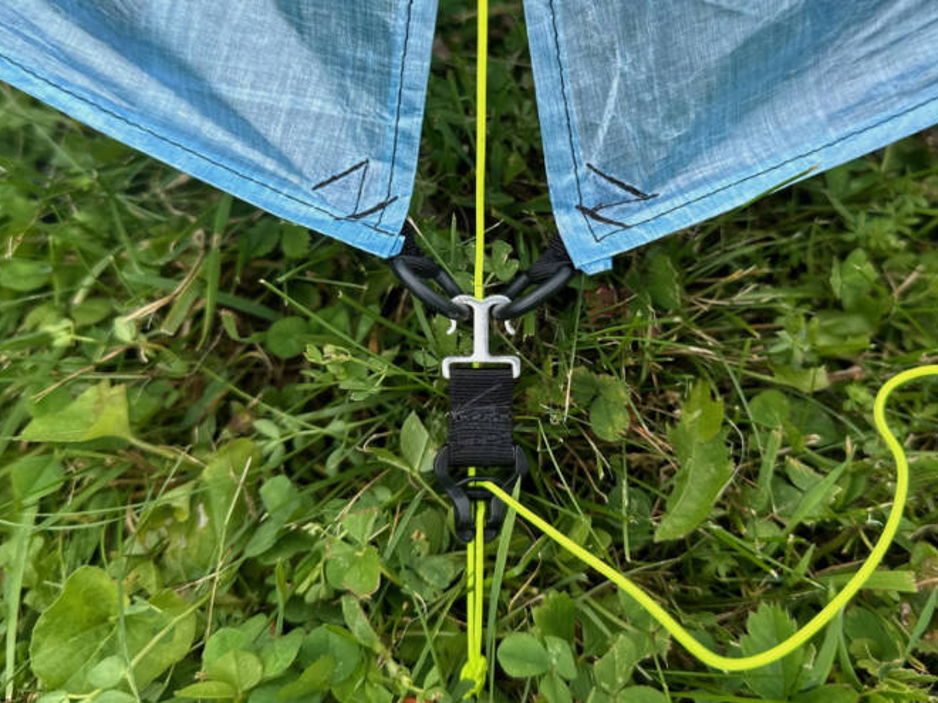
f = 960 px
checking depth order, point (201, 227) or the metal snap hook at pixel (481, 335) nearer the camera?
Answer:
metal snap hook at pixel (481, 335)
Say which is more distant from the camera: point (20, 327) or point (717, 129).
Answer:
point (20, 327)
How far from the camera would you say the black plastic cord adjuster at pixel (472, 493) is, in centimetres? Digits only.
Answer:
29.5
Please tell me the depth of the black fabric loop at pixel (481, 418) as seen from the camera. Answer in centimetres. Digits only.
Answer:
29.1
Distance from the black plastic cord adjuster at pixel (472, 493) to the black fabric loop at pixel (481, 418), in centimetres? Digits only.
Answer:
2.4
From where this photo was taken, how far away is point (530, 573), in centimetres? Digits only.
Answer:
32.1
